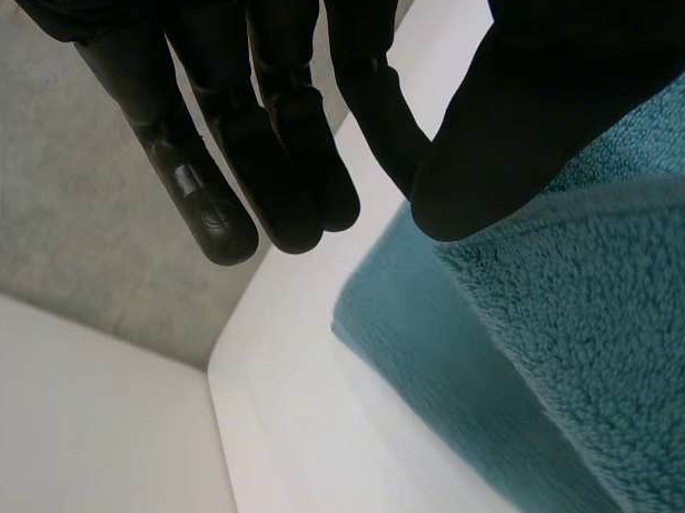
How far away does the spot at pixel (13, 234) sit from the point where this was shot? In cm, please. Depth: 54.6 centimetres.
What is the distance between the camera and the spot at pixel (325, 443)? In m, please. That's 0.320 metres.
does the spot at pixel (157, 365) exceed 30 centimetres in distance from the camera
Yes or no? Yes.
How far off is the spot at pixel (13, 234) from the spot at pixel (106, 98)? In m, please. Just about 0.208 metres.
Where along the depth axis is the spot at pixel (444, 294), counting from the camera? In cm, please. Estimated at 28.7 centimetres.
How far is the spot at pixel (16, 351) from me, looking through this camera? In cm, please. Looks like 44.9 centimetres.
